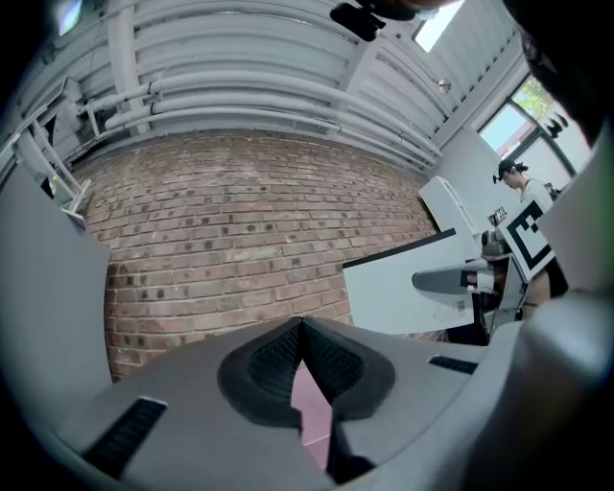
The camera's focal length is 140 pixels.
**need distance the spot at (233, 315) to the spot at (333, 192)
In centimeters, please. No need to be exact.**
85

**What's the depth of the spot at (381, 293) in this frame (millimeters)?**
207

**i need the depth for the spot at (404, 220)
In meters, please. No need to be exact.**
1.03

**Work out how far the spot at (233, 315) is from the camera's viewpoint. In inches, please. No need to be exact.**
18

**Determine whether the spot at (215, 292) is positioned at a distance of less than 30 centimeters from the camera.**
no

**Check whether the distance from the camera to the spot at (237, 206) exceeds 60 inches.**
no

